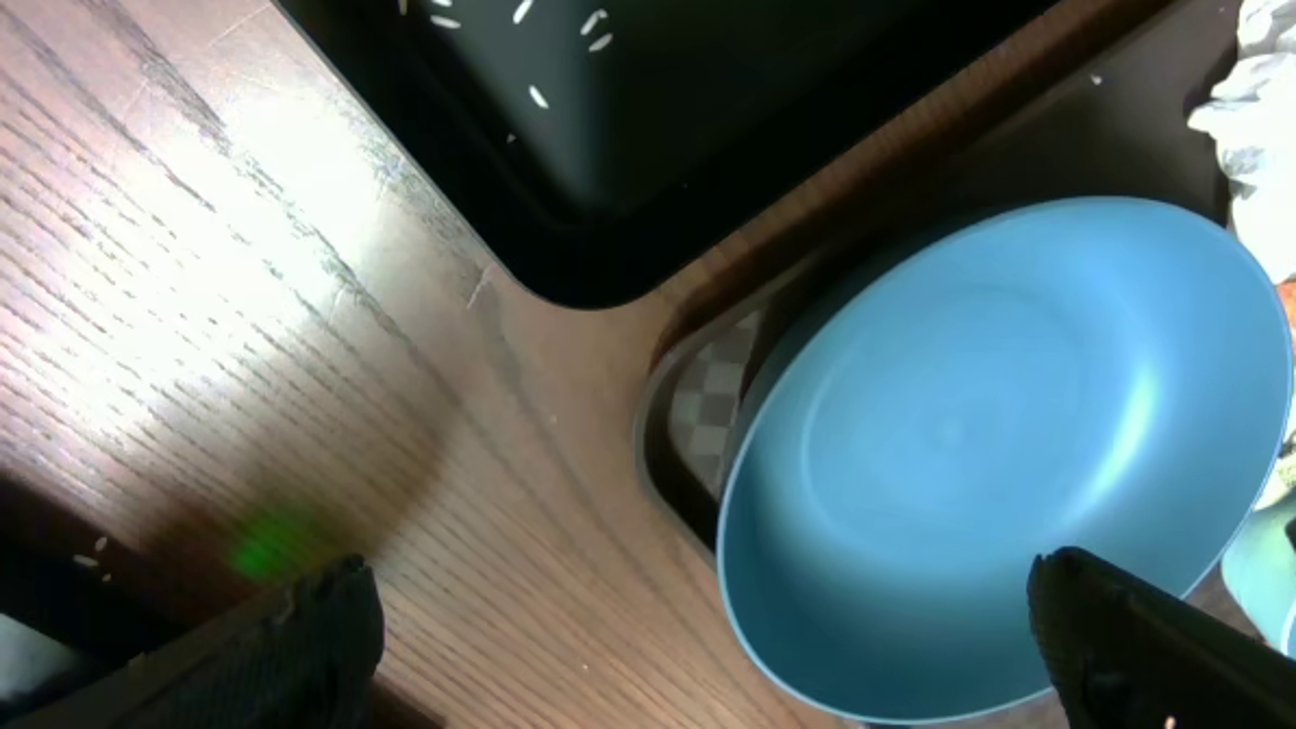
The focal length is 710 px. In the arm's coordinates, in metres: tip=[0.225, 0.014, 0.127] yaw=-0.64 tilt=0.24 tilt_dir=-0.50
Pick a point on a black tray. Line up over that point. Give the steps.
Black tray: at (588, 238)
Spot straight below the gripper: (610, 316)
Gap right in the image ≈ -0.003 m
Gap up in the image ≈ 0.012 m
Image right, in the arm's axes = (cos(yaw), sin(yaw)) = (cos(-0.64), sin(-0.64)) = (0.802, -0.597)
Image up, in the arm's axes = (-sin(yaw), cos(yaw)) = (0.597, 0.802)
Move = gap right * image right + gap up * image up = -0.003 * (0.802, -0.597) + 0.012 * (0.597, 0.802) = (0.005, 0.011) m
Target = tip + move = (0.225, 0.014) + (0.005, 0.011) = (0.230, 0.025) m
Distance to move = sqrt(0.005^2 + 0.011^2) = 0.012 m
Lined up before the move (within 0.02 m)? 0.012 < 0.02, so yes
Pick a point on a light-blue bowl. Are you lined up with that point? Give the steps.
Light-blue bowl: at (1027, 405)
Spot straight below the gripper: (610, 316)
Gap right in the image ≈ 0.160 m
Gap up in the image ≈ -0.063 m
Image right, in the arm's axes = (cos(yaw), sin(yaw)) = (cos(-0.64), sin(-0.64)) = (0.802, -0.597)
Image up, in the arm's axes = (-sin(yaw), cos(yaw)) = (0.597, 0.802)
Move = gap right * image right + gap up * image up = 0.160 * (0.802, -0.597) + (-0.063) * (0.597, 0.802) = (0.091, -0.146) m
Target = tip + move = (0.225, 0.014) + (0.091, -0.146) = (0.316, -0.132) m
Distance to move = sqrt(0.091^2 + (-0.146)^2) = 0.172 m
Lined up (within 0.02 m)? 0.172 >= 0.02, so no
